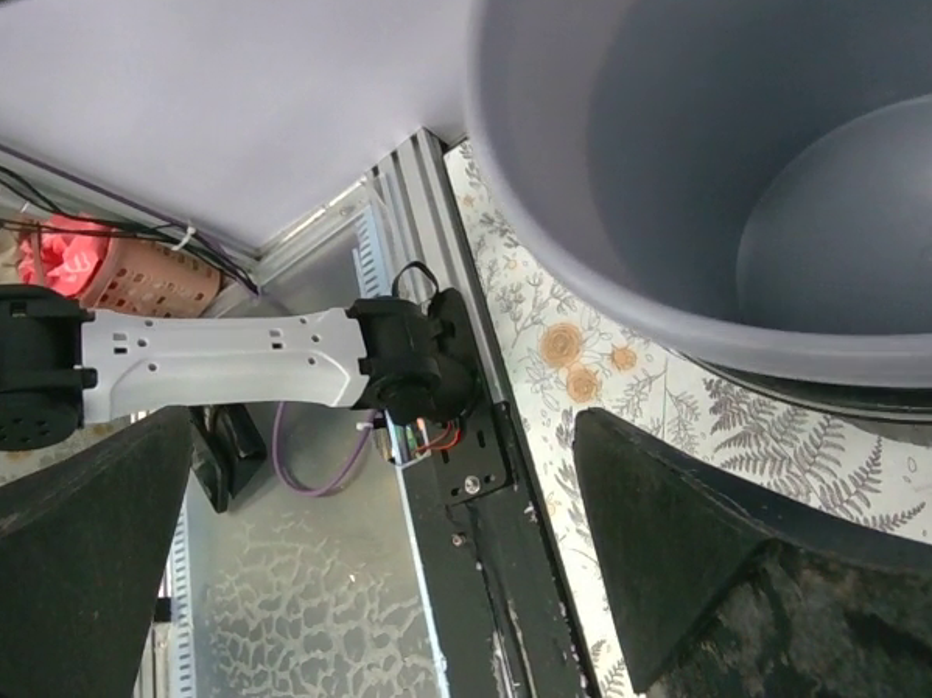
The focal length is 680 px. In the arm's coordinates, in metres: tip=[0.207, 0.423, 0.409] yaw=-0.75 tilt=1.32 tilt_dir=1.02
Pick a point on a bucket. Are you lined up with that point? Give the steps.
Bucket: at (752, 114)
Going straight down, the gripper lands at: (776, 532)
Gap right in the image ≈ 0.059 m, ignoring height (the point only appears left of the landing spot because of the viewpoint)
Gap up in the image ≈ 0.214 m
Image right, in the arm's axes = (cos(yaw), sin(yaw)) = (cos(-0.75), sin(-0.75)) = (0.732, -0.682)
Image up, in the arm's axes = (-sin(yaw), cos(yaw)) = (0.682, 0.732)
Move = gap right × image right + gap up × image up = 0.059 × (0.732, -0.682) + 0.214 × (0.682, 0.732) = (0.189, 0.116) m
Goal = tip + move = (0.207, 0.423) + (0.189, 0.116) = (0.396, 0.539) m
Length of the move = √(0.189² + 0.116²) = 0.222 m
Lined up (within 0.02 m)? 0.222 ≥ 0.02, so no
